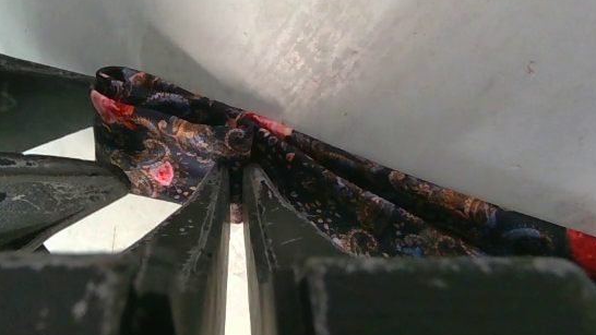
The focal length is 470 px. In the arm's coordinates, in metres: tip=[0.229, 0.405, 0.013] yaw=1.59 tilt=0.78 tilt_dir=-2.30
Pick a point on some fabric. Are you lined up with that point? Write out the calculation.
Fabric: at (170, 132)
Where the gripper would land if it went straight down: (235, 172)
Offset right in the image ~ -0.015 m
Offset up in the image ~ 0.014 m
Image right, in the arm's axes = (cos(yaw), sin(yaw)) = (cos(1.59), sin(1.59)) = (-0.019, 1.000)
Image up, in the arm's axes = (-sin(yaw), cos(yaw)) = (-1.000, -0.019)
Move = offset right * image right + offset up * image up = -0.015 * (-0.019, 1.000) + 0.014 * (-1.000, -0.019) = (-0.014, -0.015) m
New position = tip + move = (0.229, 0.405) + (-0.014, -0.015) = (0.215, 0.390) m
Distance to move = sqrt((-0.014)**2 + (-0.015)**2) = 0.021 m
Lined up (within 0.02 m)? 0.021 >= 0.02, so no
